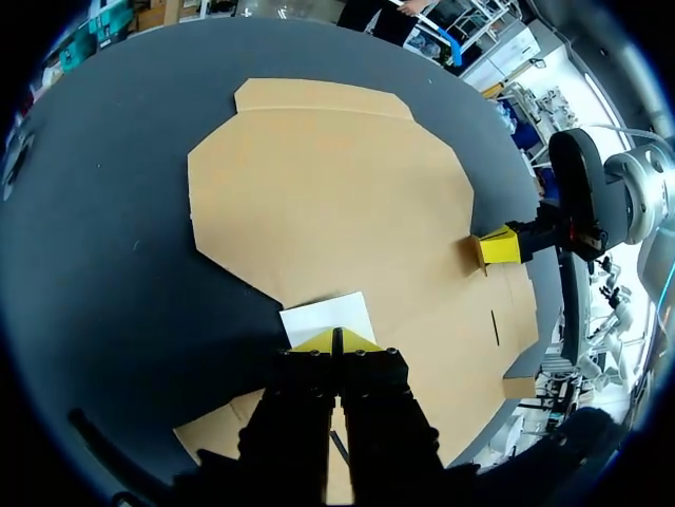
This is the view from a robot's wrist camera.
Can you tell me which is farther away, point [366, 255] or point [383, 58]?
Point [383, 58].
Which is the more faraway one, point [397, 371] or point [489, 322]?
Point [489, 322].
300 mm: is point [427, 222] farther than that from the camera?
No.
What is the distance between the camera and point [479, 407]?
Around 152 mm.
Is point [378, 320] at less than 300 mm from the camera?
Yes.
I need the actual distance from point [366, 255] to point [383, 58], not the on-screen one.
Around 319 mm.
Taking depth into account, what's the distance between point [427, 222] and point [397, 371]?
Around 130 mm.
